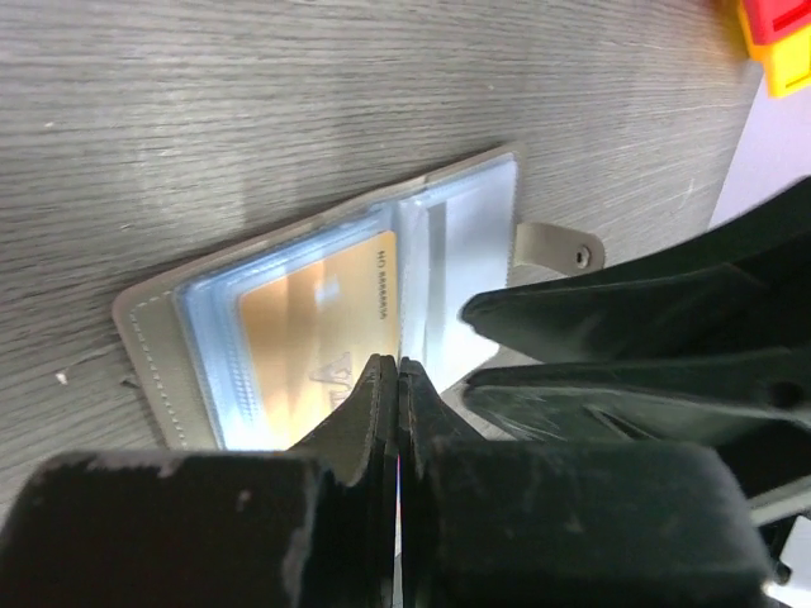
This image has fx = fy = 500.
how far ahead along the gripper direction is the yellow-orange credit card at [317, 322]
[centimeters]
1.2 cm.

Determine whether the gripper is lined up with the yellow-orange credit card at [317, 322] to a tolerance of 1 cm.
No.

